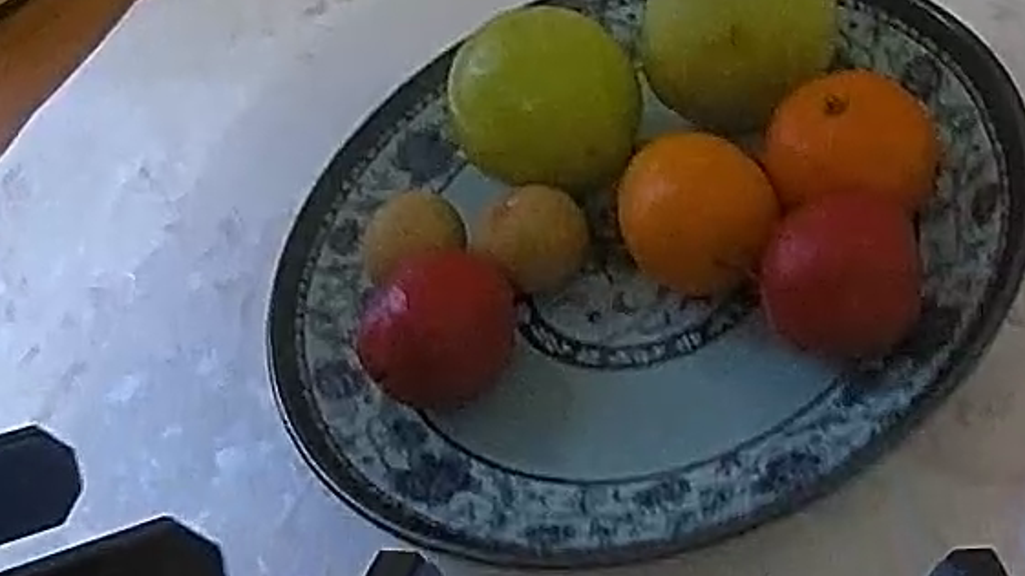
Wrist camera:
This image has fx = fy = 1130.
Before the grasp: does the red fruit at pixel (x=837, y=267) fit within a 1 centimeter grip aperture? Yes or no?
No.

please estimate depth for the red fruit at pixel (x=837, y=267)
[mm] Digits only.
205

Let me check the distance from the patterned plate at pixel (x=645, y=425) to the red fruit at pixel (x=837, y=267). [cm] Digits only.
5.1

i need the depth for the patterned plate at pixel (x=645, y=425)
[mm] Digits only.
224

